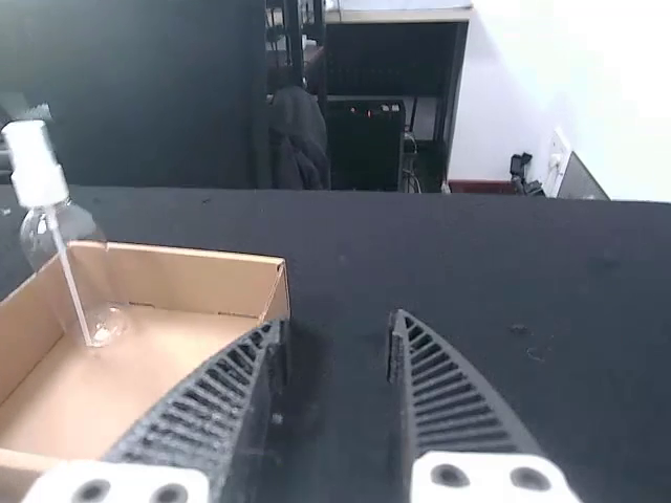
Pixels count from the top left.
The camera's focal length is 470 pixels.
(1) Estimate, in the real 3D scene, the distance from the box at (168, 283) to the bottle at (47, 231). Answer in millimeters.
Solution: The bottle at (47, 231) lies at a distance from the box at (168, 283) of about 78 mm.
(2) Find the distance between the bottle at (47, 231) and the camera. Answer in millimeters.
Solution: Seen from the camera, the bottle at (47, 231) lies at a depth of 244 mm.
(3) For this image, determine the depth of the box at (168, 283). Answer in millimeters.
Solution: In this image, the depth of the box at (168, 283) is roughly 304 mm.
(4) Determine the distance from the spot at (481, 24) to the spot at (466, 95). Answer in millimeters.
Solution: From the spot at (481, 24) to the spot at (466, 95) it is 208 mm.
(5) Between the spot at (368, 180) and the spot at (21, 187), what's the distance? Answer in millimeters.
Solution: The distance of the spot at (368, 180) from the spot at (21, 187) is about 1384 mm.
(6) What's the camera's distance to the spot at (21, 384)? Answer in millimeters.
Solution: In this image, the depth of the spot at (21, 384) is roughly 273 mm.
